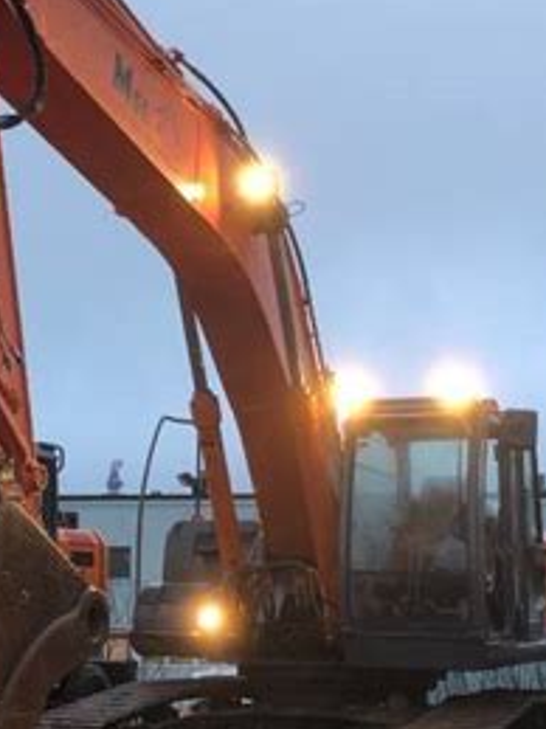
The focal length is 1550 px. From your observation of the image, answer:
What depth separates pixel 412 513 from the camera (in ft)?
31.8

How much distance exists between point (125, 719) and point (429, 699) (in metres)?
2.21

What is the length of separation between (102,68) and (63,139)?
1.30 ft

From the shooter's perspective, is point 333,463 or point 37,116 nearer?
point 37,116

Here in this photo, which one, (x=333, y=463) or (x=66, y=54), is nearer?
(x=66, y=54)

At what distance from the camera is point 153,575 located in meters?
25.7

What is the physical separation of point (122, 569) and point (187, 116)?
13784 mm

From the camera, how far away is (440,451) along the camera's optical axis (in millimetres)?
9767

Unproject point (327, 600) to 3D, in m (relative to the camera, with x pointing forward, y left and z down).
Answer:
(9.78, -0.34, 1.47)

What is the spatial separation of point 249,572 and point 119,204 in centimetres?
295

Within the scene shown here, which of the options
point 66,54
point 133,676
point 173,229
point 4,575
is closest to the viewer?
point 4,575

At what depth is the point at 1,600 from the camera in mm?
4576

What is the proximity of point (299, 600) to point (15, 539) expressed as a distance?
17.1 ft

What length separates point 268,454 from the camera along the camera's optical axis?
31.2 ft

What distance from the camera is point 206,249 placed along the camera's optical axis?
832 centimetres

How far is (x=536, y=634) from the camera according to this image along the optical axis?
10468 millimetres

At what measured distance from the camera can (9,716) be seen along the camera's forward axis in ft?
14.8

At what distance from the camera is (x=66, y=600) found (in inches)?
193

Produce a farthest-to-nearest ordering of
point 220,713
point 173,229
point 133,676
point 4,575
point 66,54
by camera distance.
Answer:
point 133,676, point 220,713, point 173,229, point 66,54, point 4,575

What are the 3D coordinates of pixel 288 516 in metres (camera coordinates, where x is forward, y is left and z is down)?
(9.70, -0.09, 0.94)

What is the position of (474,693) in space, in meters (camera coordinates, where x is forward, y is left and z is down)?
(10.26, -1.29, 2.14)

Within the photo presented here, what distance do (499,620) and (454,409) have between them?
1316 mm
